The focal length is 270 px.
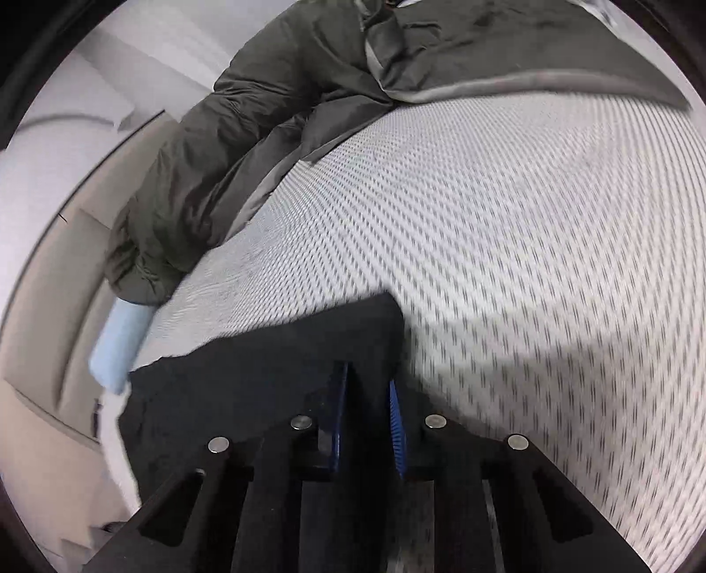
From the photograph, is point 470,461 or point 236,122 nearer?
point 470,461

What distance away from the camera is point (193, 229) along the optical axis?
515mm

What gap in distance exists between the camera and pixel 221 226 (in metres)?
0.500

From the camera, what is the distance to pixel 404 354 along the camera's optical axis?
132mm

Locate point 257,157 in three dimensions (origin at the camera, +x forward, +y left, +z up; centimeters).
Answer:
(43.2, 20.5, 26.7)

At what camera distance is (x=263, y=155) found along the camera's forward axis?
1.418 feet

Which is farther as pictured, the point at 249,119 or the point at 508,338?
the point at 249,119

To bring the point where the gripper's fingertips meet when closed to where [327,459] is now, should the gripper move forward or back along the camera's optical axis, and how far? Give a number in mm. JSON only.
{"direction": "back", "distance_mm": 63}

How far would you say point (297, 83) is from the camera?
425 millimetres

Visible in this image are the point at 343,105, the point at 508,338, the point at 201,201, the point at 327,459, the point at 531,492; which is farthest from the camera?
the point at 201,201

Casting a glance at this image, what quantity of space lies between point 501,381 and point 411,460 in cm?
5.6

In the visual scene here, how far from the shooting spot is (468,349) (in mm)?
114

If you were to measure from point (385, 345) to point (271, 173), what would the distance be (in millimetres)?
448

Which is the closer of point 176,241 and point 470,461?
point 470,461

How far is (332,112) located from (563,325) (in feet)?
1.363

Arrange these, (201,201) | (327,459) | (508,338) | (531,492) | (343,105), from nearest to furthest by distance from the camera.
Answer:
(531,492)
(327,459)
(508,338)
(343,105)
(201,201)

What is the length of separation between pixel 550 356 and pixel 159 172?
0.650 meters

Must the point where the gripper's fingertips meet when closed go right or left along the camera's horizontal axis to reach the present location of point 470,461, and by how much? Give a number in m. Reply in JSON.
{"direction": "right", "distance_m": 0.027}

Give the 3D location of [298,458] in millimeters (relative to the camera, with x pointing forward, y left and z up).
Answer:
(65, 19, -46)

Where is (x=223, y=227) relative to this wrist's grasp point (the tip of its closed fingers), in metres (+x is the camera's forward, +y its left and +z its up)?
(0.371, 0.301, 0.186)

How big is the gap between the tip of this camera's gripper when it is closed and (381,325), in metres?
0.026

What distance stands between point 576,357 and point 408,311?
89mm

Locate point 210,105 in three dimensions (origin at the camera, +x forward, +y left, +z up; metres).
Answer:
(0.376, 0.320, 0.398)

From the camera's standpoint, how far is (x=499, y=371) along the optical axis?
10.1cm

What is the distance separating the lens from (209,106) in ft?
1.237

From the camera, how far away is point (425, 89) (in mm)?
261
